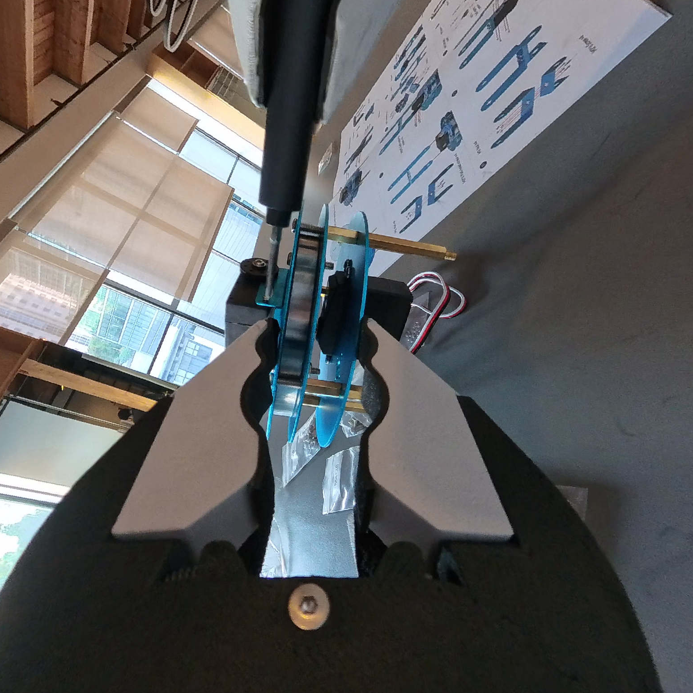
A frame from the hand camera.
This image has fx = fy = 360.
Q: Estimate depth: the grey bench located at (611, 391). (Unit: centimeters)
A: approx. 13.7 centimeters
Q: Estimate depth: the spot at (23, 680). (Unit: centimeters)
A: approx. 4.2 centimeters
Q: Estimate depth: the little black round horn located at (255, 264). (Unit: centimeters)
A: approx. 16.5 centimeters
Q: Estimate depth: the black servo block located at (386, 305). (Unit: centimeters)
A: approx. 17.9 centimeters
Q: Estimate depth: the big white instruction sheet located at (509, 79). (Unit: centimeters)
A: approx. 26.1 centimeters
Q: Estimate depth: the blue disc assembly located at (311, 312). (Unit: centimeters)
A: approx. 13.9 centimeters
